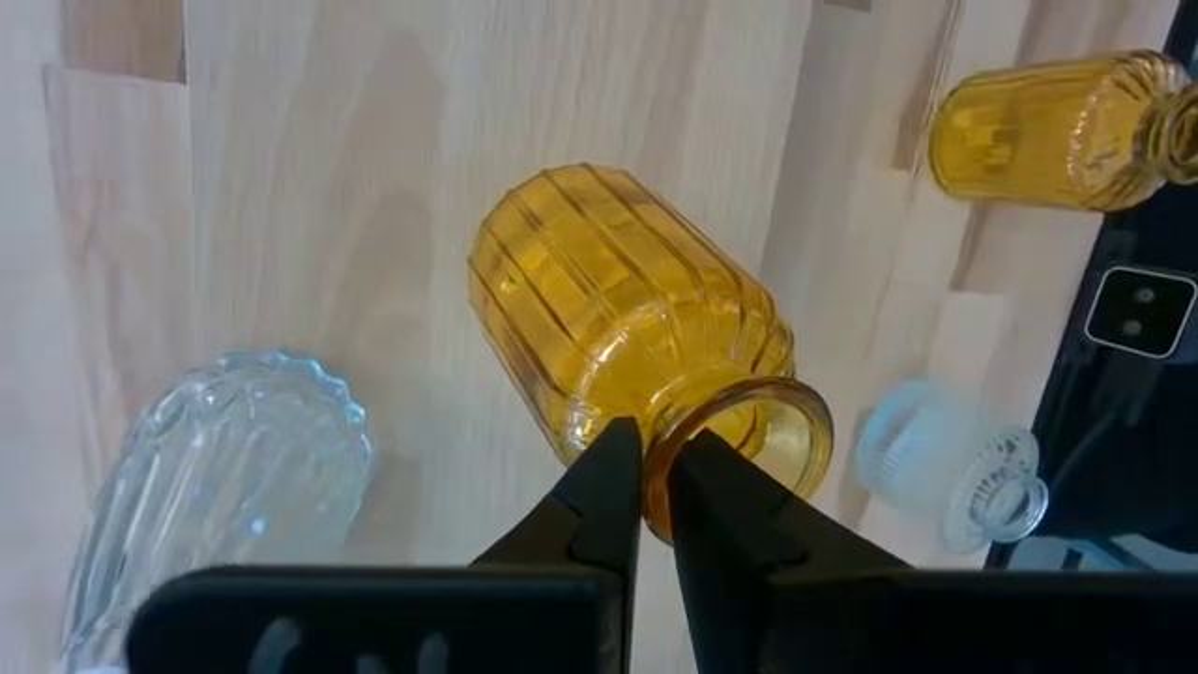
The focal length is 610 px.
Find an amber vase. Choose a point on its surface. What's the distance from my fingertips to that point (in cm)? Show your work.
Where the fingertips would meet: pixel (659, 448), depth: about 11.0 cm
Amber vase: pixel (618, 309), depth: about 11.7 cm
Ahead = object depth - fingertip depth = 11.7 - 11.0 = 0.7 cm
Right of the fingertips: about -0.7 cm
Down from the fingertips: about -2.5 cm
Straight-line distance = sqrt(ahead^2 + right^2 + down^2) = sqrt(0.7^2 + (-0.7)^2 + (-2.5)^2) = 2.7 cm
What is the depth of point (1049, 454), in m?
0.377
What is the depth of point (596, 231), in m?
0.136
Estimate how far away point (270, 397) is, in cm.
17.7
